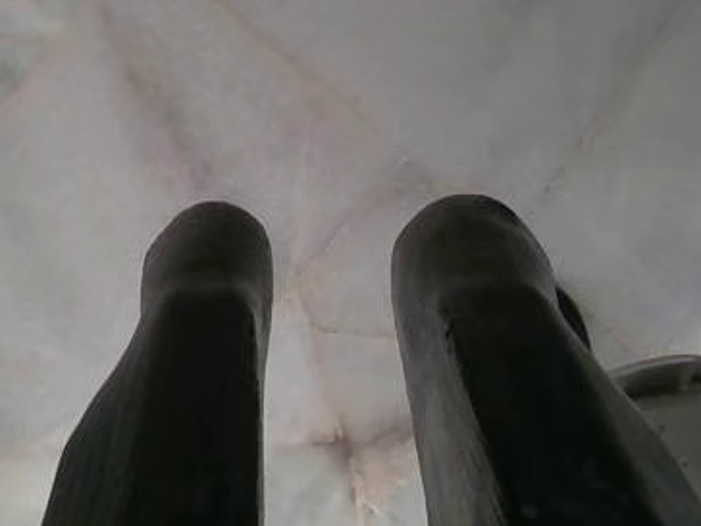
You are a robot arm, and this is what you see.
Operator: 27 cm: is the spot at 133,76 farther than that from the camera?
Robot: Yes
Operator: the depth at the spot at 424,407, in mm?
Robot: About 84 mm from the camera.
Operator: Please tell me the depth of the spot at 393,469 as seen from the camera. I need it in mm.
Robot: Close to 604 mm.
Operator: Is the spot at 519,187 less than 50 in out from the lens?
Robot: Yes
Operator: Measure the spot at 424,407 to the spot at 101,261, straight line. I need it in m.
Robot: About 0.561 m, straight-line.
